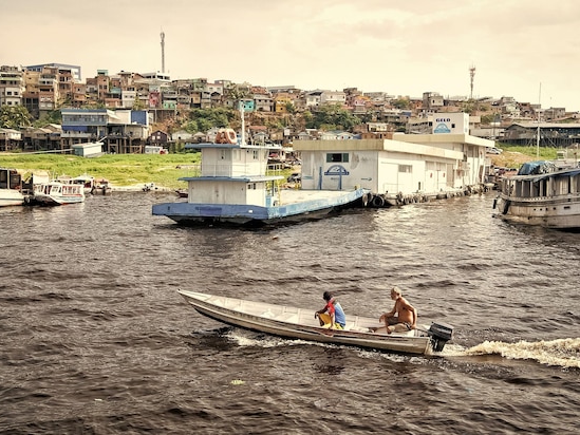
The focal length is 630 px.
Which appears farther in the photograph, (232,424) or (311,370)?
(311,370)

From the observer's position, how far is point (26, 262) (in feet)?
108

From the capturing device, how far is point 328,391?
635 inches

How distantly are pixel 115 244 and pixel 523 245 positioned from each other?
2541cm

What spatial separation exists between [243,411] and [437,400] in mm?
4799

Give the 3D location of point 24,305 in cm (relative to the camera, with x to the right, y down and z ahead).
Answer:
(-1007, 335, 2416)

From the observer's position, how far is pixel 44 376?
55.8ft

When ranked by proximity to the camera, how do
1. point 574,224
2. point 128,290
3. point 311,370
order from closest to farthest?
1. point 311,370
2. point 128,290
3. point 574,224

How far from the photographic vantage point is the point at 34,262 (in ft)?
108

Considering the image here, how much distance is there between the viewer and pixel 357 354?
60.9ft

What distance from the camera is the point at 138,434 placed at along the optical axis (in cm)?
1388

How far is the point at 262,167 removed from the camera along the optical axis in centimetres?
4753

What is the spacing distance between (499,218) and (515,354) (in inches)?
1561

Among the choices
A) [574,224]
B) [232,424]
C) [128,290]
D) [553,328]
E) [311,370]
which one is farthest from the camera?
[574,224]

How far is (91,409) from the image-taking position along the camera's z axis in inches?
589

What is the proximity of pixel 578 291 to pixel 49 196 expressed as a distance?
50.8 meters

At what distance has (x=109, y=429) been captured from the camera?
1406cm

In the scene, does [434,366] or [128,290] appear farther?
[128,290]

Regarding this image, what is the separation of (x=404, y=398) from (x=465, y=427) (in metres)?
1.86

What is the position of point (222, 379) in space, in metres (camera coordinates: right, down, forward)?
(-1.79, 4.31, 16.76)

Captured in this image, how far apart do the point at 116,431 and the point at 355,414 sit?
17.8 feet

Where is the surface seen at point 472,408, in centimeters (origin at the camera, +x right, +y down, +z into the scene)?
(441, 460, 1511)
